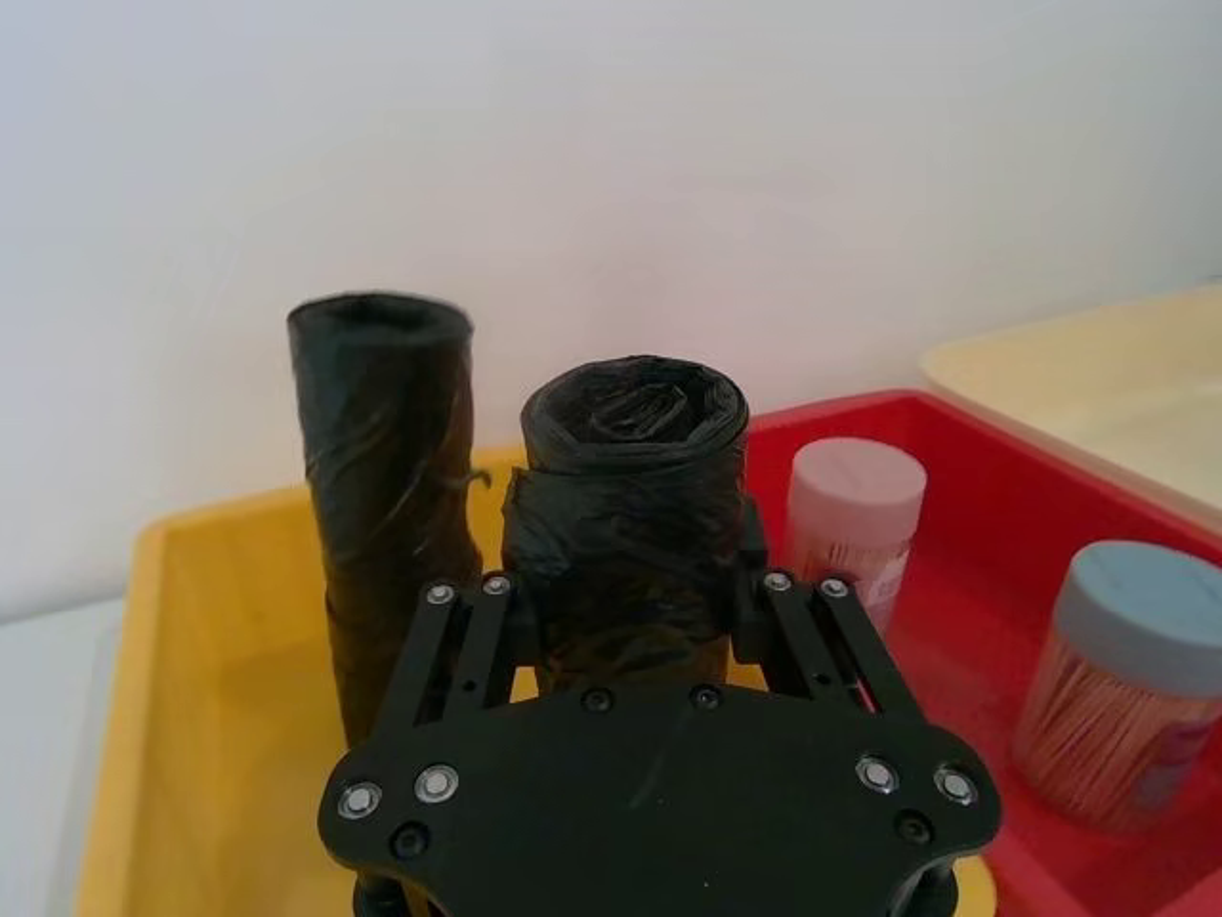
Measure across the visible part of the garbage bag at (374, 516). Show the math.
Physical span: about 4.1 cm
Edges: (318, 523), (464, 505)
Span in the image = sqrt((464 - 318)^2 + (523 - 505)^2) = 147 px
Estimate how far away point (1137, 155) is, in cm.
53.3
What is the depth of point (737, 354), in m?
0.447
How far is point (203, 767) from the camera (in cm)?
24.2
